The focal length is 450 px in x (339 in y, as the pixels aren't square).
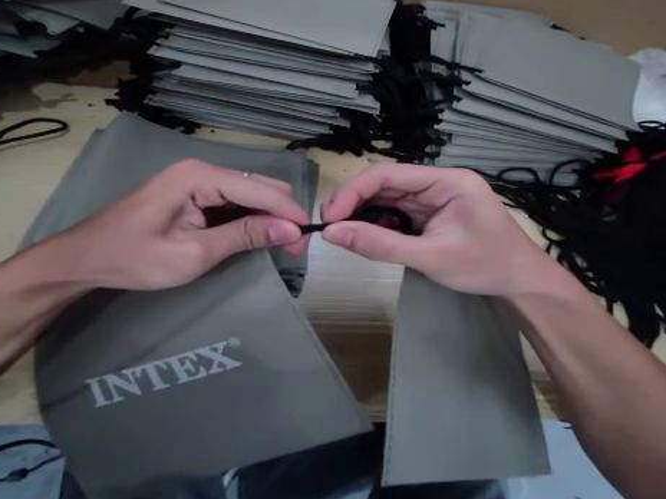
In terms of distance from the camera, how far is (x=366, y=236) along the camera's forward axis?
22.8 centimetres

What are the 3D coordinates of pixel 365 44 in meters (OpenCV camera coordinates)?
(0.026, -0.213, 0.323)

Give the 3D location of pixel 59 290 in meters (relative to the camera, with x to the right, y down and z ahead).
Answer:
(-0.133, 0.025, 0.221)

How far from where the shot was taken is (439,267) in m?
0.232

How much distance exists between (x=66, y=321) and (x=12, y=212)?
141 mm

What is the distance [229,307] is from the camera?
251 millimetres

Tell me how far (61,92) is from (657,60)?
69.0 cm

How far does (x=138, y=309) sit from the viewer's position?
0.267m

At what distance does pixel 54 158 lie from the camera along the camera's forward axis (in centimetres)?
37.8

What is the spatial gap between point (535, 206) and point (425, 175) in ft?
0.893

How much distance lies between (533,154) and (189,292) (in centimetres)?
37.3

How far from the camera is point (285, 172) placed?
0.395m

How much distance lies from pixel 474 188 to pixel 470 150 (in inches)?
8.85

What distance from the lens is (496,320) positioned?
34.1 centimetres

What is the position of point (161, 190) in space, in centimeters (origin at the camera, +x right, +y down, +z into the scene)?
(-8.3, -3.8, 21.2)

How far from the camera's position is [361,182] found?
0.760 ft

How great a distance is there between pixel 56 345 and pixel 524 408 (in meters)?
0.308

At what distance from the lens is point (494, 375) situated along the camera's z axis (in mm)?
319
